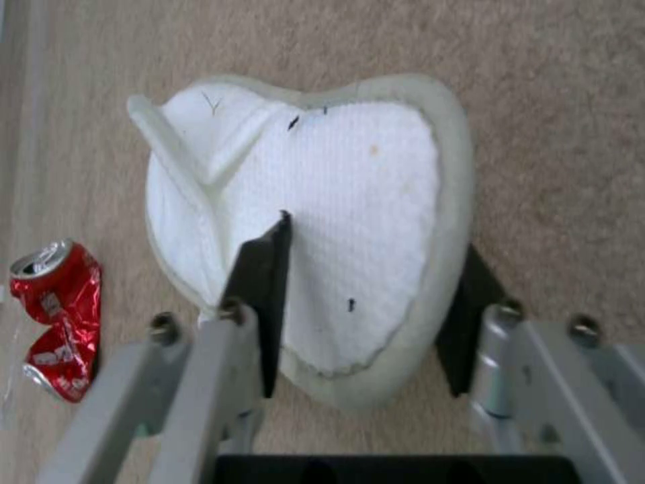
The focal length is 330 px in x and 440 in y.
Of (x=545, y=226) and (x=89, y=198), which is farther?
(x=89, y=198)

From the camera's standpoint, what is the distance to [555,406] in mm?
63

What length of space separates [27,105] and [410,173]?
0.78 metres

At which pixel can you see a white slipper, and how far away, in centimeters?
(363,202), 10.6 centimeters

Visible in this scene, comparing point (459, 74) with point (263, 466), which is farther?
point (459, 74)

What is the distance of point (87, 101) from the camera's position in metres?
0.41

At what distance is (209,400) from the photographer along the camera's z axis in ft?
0.20

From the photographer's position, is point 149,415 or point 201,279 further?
point 201,279

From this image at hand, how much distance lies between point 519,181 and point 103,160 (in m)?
0.40

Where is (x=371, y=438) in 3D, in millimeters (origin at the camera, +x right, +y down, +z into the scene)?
(22, 66, 146)

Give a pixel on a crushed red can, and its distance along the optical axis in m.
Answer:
(57, 316), 0.313 m

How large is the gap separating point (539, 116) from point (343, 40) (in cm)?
10.3

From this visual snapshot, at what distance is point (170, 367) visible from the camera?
78mm

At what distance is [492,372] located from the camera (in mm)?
82

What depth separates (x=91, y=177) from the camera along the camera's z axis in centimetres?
37.9

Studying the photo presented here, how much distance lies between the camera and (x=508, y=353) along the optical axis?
7.9 cm

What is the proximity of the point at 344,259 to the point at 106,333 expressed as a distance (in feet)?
1.01

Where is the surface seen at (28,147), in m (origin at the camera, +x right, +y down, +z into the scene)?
(-0.512, -0.124, 0.561)

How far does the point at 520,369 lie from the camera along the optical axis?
75 millimetres
